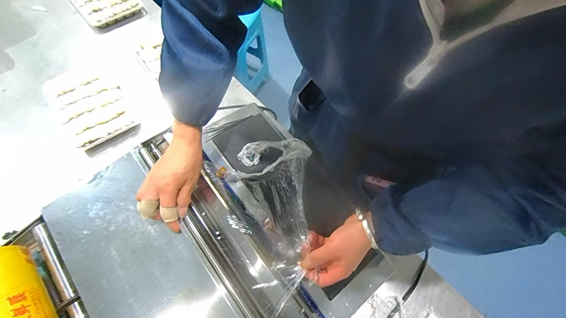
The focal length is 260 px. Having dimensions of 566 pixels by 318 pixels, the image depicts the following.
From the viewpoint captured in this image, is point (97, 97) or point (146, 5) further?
point (146, 5)

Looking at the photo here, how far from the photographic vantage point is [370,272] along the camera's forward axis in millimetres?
499

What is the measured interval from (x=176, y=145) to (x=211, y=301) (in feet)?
0.82

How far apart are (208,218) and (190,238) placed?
0.04m

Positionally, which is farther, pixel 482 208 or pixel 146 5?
pixel 146 5

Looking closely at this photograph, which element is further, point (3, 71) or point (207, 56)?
point (3, 71)

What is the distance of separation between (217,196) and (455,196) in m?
0.36

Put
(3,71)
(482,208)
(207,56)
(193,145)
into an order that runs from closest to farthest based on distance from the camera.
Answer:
(482,208) → (207,56) → (193,145) → (3,71)

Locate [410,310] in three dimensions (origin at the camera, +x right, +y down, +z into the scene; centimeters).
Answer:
(25.3, 30.2, 52.5)

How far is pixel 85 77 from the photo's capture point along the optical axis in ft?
2.18

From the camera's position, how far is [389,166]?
1.311ft

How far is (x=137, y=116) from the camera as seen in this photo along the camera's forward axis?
63.4 cm

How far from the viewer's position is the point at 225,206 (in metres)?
0.47

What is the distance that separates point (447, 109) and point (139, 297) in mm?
500

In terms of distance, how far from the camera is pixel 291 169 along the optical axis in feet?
1.70

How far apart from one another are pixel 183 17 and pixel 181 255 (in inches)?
14.12

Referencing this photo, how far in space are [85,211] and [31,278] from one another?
126 millimetres

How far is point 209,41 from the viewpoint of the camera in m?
0.36

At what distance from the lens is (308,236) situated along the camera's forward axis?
1.351 ft

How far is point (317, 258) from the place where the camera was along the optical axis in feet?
1.28

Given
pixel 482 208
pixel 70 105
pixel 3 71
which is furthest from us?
pixel 3 71

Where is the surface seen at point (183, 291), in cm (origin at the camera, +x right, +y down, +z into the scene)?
(-15.9, 21.2, 42.1)

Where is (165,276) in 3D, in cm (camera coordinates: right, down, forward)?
(-18.9, 18.8, 42.5)
